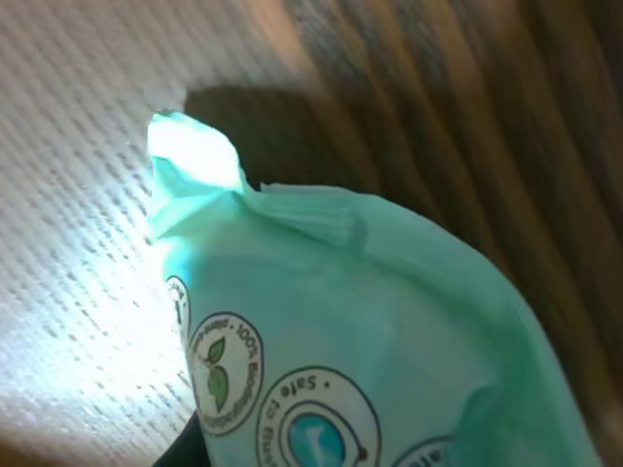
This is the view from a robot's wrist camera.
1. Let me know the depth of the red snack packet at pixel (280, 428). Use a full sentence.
This photo doesn't show any red snack packet.
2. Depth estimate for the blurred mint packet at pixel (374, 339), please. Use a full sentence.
The estimated depth of the blurred mint packet at pixel (374, 339) from the camera is 5.9 centimetres.
